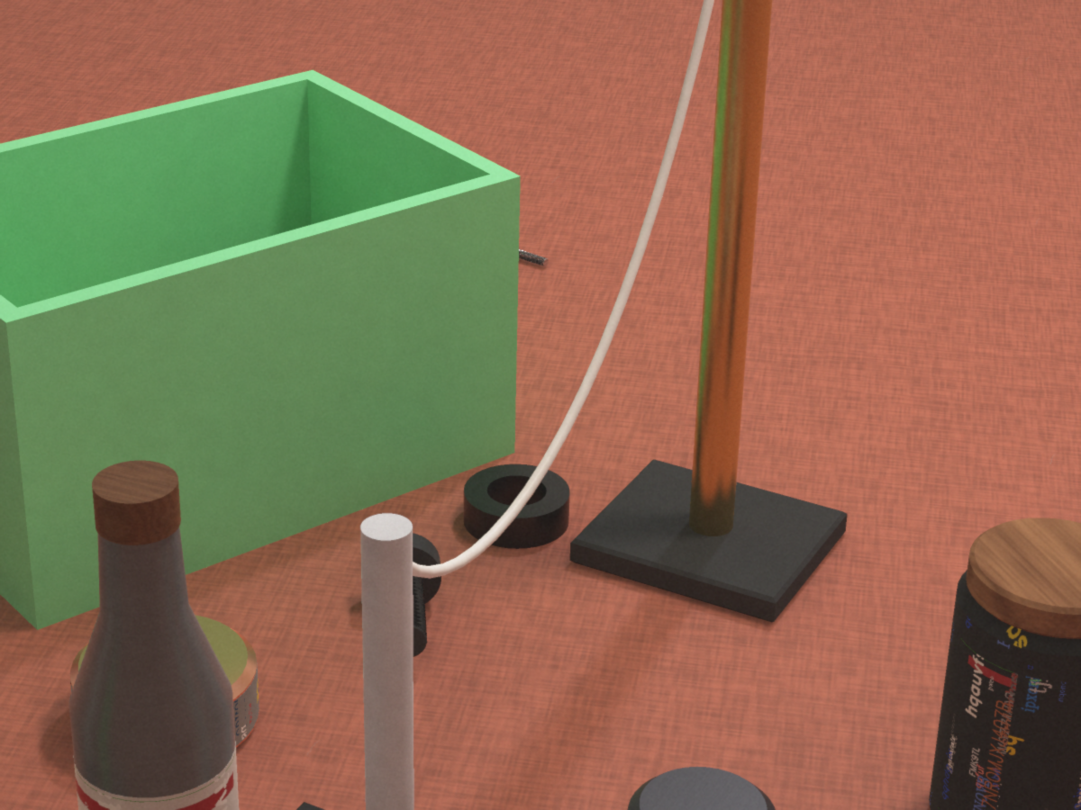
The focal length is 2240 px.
As the crow flies, the bottle at (149, 663) to the surface at (318, 176) is 0.59 meters.
The image puts the bottle at (149, 663) at a depth of 0.80 meters.
From the lens, the surface at (847, 660) is about 1.10 meters away.
The extra depth of the surface at (594, 258) over the surface at (466, 402) is 0.27 meters.
The z-distance from the camera to the surface at (40, 139) is 1.23 meters.
Measured in 3D, the distance from the surface at (594, 258) to the surface at (466, 402) is 0.30 meters.
The z-distance from the camera to the surface at (318, 176) is 1.34 meters.
